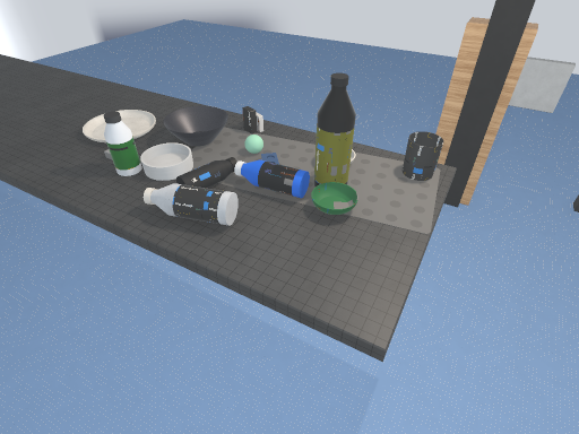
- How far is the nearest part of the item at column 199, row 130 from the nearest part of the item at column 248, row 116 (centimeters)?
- 4 centimeters
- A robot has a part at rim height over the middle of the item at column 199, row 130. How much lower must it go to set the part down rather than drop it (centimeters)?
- 5 centimeters
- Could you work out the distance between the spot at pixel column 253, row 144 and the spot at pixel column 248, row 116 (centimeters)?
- 12 centimeters
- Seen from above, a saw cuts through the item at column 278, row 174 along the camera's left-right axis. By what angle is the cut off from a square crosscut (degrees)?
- 65°
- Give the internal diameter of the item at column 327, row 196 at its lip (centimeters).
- 8 centimeters
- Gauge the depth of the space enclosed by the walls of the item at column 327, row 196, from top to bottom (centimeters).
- 2 centimeters
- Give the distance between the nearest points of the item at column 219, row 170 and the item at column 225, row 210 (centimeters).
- 1 centimeter
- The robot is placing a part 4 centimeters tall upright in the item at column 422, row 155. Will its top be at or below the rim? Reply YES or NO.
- YES
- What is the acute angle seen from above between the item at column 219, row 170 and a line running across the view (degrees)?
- 44°
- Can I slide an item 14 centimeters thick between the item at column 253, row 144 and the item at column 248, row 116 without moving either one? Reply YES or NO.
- NO
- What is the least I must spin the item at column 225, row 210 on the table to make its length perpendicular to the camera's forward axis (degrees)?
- 14°
